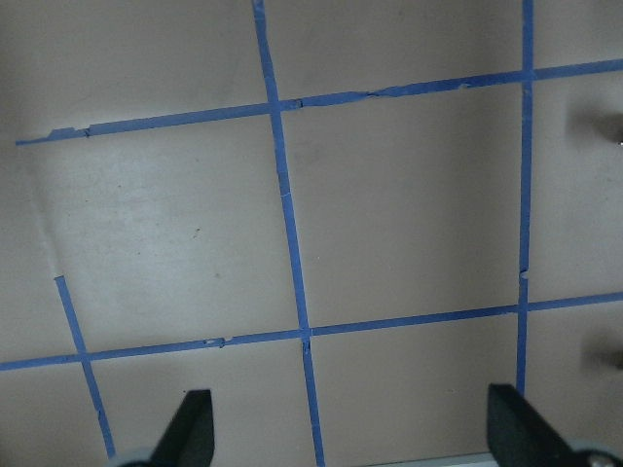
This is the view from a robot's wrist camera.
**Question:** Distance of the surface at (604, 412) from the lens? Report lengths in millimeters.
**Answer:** Approximately 539 millimeters.

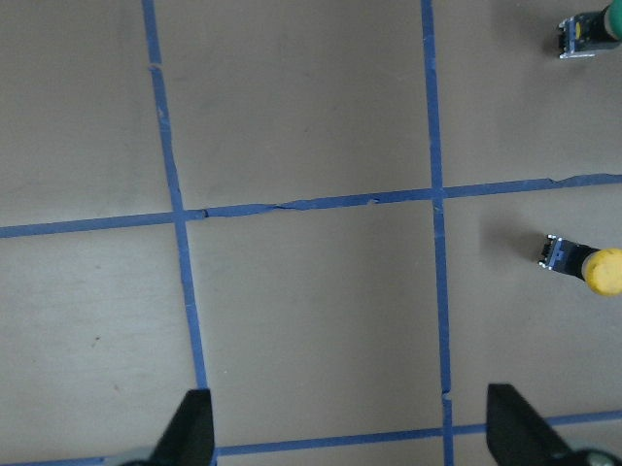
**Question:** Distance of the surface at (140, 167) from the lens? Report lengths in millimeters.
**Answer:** Approximately 407 millimeters.

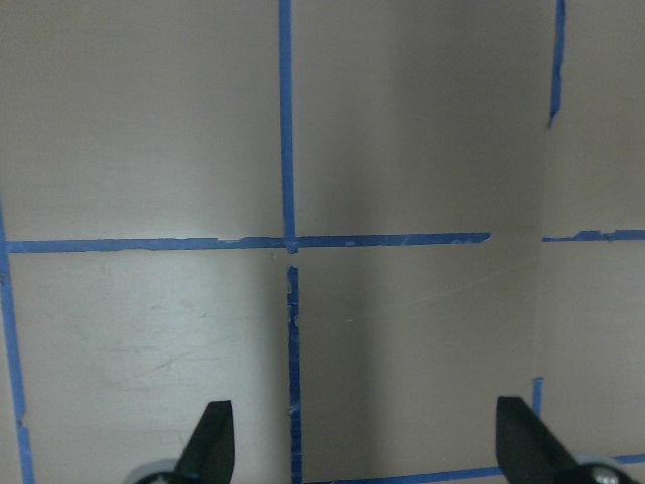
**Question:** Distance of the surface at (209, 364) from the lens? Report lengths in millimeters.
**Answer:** Approximately 425 millimeters.

